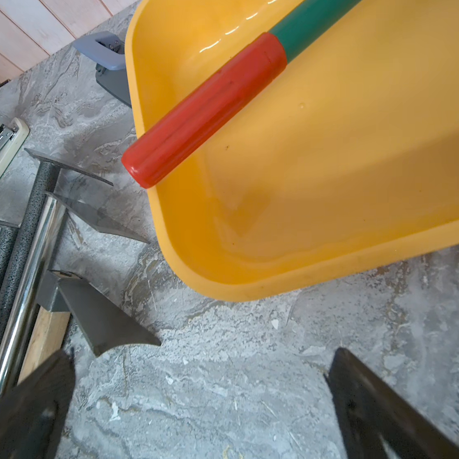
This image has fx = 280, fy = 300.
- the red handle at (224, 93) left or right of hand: right
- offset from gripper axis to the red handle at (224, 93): 11 mm to the right; 73 mm up
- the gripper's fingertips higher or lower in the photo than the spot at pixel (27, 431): higher
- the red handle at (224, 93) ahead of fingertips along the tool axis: 106 mm
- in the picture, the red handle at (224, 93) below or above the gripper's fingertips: above
